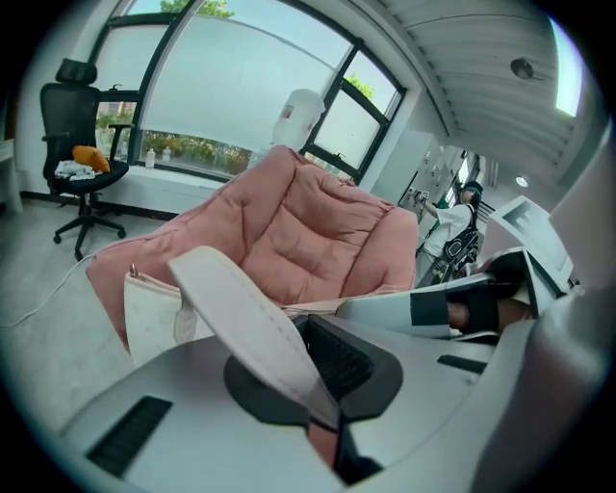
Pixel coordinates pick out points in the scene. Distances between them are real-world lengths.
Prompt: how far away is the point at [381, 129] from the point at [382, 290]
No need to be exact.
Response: about 2.25 meters

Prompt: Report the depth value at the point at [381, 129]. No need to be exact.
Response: about 1.59 meters

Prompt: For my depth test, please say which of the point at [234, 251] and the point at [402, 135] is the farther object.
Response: the point at [402, 135]

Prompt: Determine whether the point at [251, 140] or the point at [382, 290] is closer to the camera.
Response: the point at [382, 290]

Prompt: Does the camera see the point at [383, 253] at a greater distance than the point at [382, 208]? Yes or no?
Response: no

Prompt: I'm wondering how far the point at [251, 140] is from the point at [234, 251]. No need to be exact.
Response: about 1.45 meters

